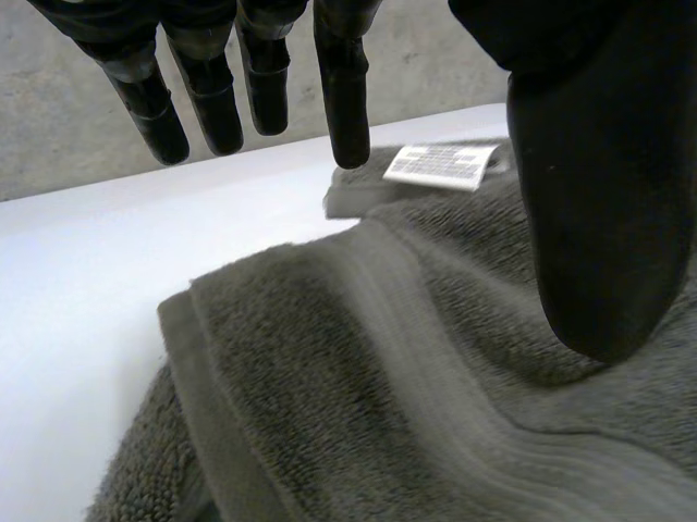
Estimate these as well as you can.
the spot at (191, 110) distance from lens (meters): 0.61
depth to the spot at (45, 251) (meters): 0.38
the spot at (176, 92) camera range (meters): 0.59
camera-to-spot at (398, 44) distance (meters): 0.73
depth of the spot at (95, 285) (meters): 0.32
real distance the spot at (73, 231) to the spot at (398, 44) (meters): 0.59
distant one of the spot at (73, 231), the spot at (179, 187): spot at (179, 187)
